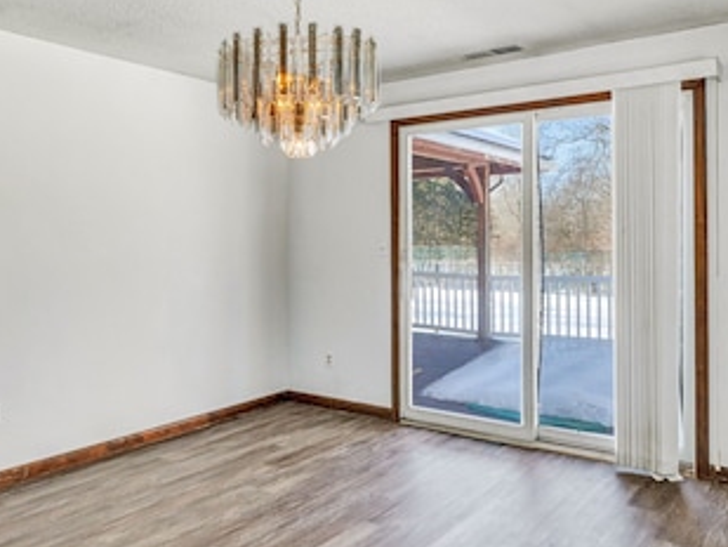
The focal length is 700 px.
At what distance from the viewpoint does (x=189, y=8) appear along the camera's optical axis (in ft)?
11.5

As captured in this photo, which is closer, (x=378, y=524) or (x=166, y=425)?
(x=378, y=524)

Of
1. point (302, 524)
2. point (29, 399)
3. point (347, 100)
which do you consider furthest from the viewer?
point (29, 399)

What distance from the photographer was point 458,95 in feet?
16.0

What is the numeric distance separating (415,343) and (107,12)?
304 centimetres

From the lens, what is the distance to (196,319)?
5050mm

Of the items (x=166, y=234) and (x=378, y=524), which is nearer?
(x=378, y=524)

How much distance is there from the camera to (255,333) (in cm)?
554

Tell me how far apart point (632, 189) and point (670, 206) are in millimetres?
229

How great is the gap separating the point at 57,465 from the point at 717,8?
4447 mm

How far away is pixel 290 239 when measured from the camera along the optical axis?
229 inches

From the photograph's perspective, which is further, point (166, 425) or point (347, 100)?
point (166, 425)

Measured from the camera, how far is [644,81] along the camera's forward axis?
4065mm

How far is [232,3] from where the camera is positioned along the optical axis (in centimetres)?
344

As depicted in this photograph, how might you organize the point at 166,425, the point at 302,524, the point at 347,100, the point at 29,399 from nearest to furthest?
1. the point at 347,100
2. the point at 302,524
3. the point at 29,399
4. the point at 166,425

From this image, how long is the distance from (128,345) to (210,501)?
54.8 inches

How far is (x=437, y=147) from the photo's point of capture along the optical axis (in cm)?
516

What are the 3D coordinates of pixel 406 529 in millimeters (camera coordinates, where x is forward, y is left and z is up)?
(3319, -193, -1201)

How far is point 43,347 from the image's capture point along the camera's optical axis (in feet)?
13.2

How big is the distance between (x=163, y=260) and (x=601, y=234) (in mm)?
2899

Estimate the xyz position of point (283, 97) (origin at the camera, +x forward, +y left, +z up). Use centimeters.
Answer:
(273, 32, 69)

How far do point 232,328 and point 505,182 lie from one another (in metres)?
2.30

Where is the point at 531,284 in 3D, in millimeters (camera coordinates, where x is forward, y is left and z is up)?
(4652, -1090, -67)
